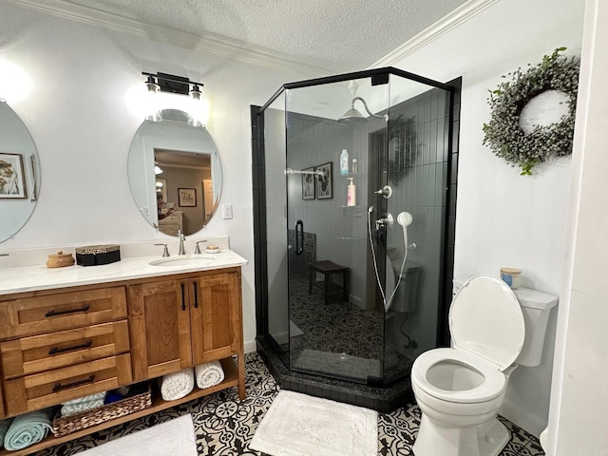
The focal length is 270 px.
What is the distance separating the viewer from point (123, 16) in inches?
71.2

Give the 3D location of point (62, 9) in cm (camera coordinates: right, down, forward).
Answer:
(-149, -135, 169)

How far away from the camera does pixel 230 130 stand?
2.26 m

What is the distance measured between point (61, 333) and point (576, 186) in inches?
77.9

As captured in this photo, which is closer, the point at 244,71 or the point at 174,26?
the point at 174,26

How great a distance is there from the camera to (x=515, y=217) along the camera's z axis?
1.63 meters

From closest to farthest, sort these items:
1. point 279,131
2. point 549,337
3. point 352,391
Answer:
point 549,337 < point 352,391 < point 279,131

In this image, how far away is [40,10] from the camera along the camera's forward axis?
5.48 feet

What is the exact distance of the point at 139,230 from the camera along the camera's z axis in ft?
6.58

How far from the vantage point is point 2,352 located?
1.28 metres

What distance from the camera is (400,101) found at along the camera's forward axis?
190cm

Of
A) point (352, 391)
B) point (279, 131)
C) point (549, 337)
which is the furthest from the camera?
point (279, 131)

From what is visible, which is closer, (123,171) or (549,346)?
(549,346)

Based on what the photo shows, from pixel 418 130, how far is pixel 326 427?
2065 millimetres

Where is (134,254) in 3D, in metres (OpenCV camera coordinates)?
(-1.23, 0.19, 1.98)

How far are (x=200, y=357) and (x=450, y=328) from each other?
1.58m

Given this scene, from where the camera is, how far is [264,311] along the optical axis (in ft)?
8.27

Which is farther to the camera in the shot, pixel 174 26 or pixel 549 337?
pixel 174 26

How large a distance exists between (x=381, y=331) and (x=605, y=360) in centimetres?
172

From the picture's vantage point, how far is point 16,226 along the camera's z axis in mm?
1688

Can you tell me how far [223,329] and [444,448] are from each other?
4.45ft

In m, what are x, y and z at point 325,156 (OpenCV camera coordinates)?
(0.17, -0.57, 2.16)

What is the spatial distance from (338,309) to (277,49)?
7.04ft
